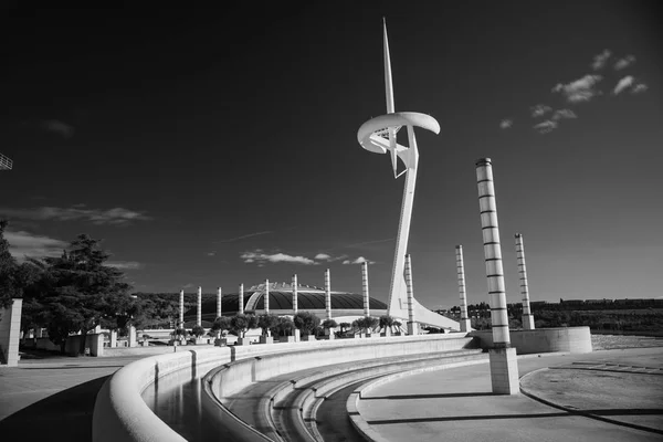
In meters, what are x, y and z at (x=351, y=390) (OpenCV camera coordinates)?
(0.74, 6.17, 18.02)

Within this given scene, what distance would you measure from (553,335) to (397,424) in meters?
28.2

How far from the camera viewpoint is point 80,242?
31.7 meters

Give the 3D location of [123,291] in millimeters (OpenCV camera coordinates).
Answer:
(-13442, 4528, 31953)

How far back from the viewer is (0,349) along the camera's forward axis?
21.2 metres

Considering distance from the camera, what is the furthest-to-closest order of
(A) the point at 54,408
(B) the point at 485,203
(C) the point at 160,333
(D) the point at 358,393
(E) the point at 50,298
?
(C) the point at 160,333, (E) the point at 50,298, (B) the point at 485,203, (D) the point at 358,393, (A) the point at 54,408

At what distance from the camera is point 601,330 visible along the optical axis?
64.4m

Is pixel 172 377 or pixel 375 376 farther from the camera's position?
pixel 375 376

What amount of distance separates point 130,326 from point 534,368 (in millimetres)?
25514

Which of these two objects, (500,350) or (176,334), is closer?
(500,350)

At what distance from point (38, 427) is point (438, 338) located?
33.4m

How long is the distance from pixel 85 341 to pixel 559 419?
2761cm

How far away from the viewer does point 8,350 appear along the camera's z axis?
67.5 ft

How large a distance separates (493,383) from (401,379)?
202 inches

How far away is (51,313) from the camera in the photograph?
92.5 ft

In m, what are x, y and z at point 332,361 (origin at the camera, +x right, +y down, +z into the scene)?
(0.03, 7.62, 26.77)

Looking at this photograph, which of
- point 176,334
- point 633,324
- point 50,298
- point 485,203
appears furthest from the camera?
point 633,324

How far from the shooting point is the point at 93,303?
29828 millimetres

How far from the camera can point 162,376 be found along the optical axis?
353 inches

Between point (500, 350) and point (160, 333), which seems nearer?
point (500, 350)

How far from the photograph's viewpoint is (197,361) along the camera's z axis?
1322 centimetres

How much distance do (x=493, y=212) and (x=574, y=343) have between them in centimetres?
2234

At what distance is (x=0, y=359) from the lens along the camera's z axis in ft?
68.8
